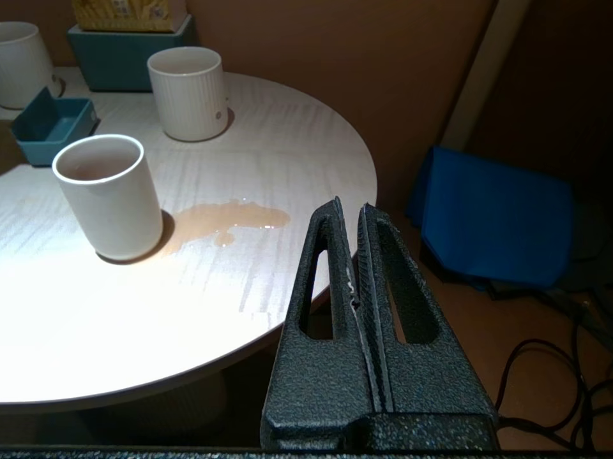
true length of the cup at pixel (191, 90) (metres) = 0.13
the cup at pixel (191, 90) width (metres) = 0.09
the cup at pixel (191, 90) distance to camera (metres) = 0.50
